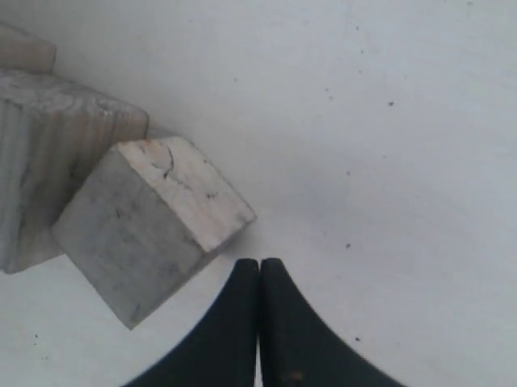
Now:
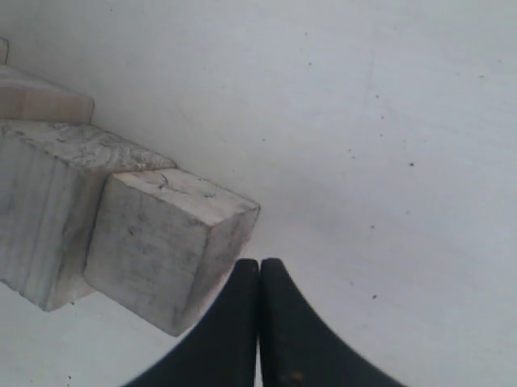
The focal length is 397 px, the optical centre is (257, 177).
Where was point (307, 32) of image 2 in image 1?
out of view
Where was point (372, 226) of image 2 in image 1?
[354, 173]
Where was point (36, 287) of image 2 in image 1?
out of view
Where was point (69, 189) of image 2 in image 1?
[25, 136]
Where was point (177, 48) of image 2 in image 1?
out of view
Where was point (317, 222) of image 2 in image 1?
[297, 171]
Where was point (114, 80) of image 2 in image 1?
[74, 23]
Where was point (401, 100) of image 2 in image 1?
[384, 35]
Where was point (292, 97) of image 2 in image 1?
[269, 35]
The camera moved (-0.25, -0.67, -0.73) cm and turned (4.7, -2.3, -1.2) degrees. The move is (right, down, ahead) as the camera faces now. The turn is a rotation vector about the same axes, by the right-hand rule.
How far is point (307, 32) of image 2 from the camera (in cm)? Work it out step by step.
Match in image 1: out of view, so can't triangulate
Depth: about 13.5 cm
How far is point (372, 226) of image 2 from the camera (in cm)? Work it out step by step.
Match in image 1: (354, 173)
Lens distortion: small
Without the rotation = (354, 173) rotated by (-4.7, 2.3, 1.2) degrees = (371, 208)
Parallax in y = 208 - 226 = -18 px
Pixels from centre = 208 - 177 = 31 px
Depth = (focal length * move down - pixels from centre * move ahead) / parallax = (397 * (-0.67) - 31 * (-0.73)) / (-18) = (-265.99 - (-22.63)) / (-18) = -243.36 / (-18) = 13.5 cm
